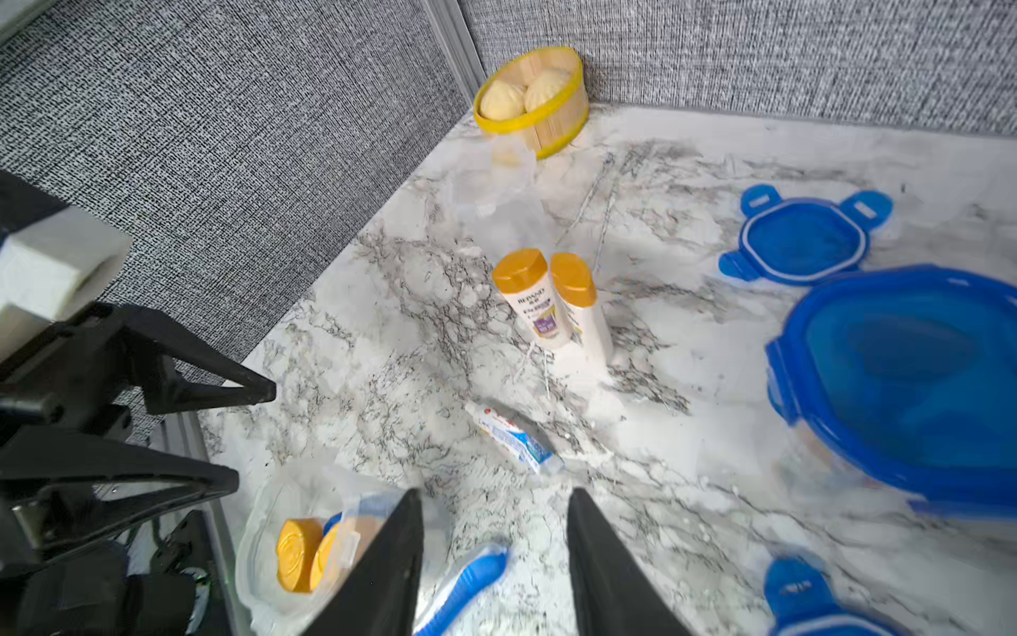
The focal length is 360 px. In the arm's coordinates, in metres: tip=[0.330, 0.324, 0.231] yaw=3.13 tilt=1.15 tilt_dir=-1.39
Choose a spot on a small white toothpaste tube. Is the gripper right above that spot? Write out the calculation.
Small white toothpaste tube: at (510, 435)
Where the gripper would land: (612, 565)
Gap right in the image: about -0.071 m
Gap up in the image: about 0.090 m
Image right, in the arm's axes = (cos(yaw), sin(yaw)) = (cos(3.13), sin(3.13)) = (-1.000, 0.012)
Image up, in the arm's axes = (-sin(yaw), cos(yaw)) = (-0.012, -1.000)
Move = gap right * image right + gap up * image up = -0.071 * (-1.000, 0.012) + 0.090 * (-0.012, -1.000) = (0.070, -0.091) m
New position = tip + move = (0.330, 0.324) + (0.070, -0.091) = (0.400, 0.233) m
Distance to move = sqrt(0.070^2 + (-0.091)^2) = 0.115 m
Lined up (within 0.02 m)? 0.115 >= 0.02, so no
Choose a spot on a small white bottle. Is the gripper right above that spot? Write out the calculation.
Small white bottle: at (570, 272)
Where the gripper would land: (612, 565)
Gap right in the image: about 0.016 m, ignoring height (the point only appears left of the landing spot because of the viewpoint)
Gap up in the image: about 0.151 m
Image right, in the arm's axes = (cos(yaw), sin(yaw)) = (cos(3.13), sin(3.13)) = (-1.000, 0.012)
Image up, in the arm's axes = (-sin(yaw), cos(yaw)) = (-0.012, -1.000)
Move = gap right * image right + gap up * image up = 0.016 * (-1.000, 0.012) + 0.151 * (-0.012, -1.000) = (-0.018, -0.151) m
New position = tip + move = (0.330, 0.324) + (-0.018, -0.151) = (0.312, 0.173) m
Distance to move = sqrt((-0.018)^2 + (-0.151)^2) = 0.152 m
Lined up (within 0.02 m)? 0.152 >= 0.02, so no
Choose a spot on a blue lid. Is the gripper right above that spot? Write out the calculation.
Blue lid: at (803, 239)
Where the gripper would land: (612, 565)
Gap right in the image: about 0.207 m
Gap up in the image: about 0.219 m
Image right, in the arm's axes = (cos(yaw), sin(yaw)) = (cos(3.13), sin(3.13)) = (-1.000, 0.012)
Image up, in the arm's axes = (-sin(yaw), cos(yaw)) = (-0.012, -1.000)
Move = gap right * image right + gap up * image up = 0.207 * (-1.000, 0.012) + 0.219 * (-0.012, -1.000) = (-0.210, -0.217) m
New position = tip + move = (0.330, 0.324) + (-0.210, -0.217) = (0.120, 0.107) m
Distance to move = sqrt((-0.210)^2 + (-0.217)^2) = 0.302 m
Lined up (within 0.02 m)? 0.302 >= 0.02, so no
